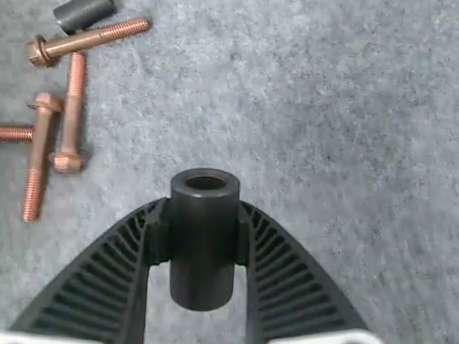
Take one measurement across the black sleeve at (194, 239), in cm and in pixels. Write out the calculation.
Real size ~ 1.9 cm
Opposite edges: (169, 239), (237, 240)
Size in pixels = sqrt((237 - 169)**2 + (240 - 239)**2) = 68 px
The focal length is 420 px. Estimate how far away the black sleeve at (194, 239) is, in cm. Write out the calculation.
Distance = focal length * real size / size in pixels = 420 * 1.9 / 68 = 11.7 cm
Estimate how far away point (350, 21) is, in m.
0.252
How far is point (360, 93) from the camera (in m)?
0.242
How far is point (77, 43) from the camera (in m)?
0.261
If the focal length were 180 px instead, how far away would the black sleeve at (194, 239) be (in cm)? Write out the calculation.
Distance = focal length * real size / size in pixels = 180 * 1.9 / 68 = 5.0 cm
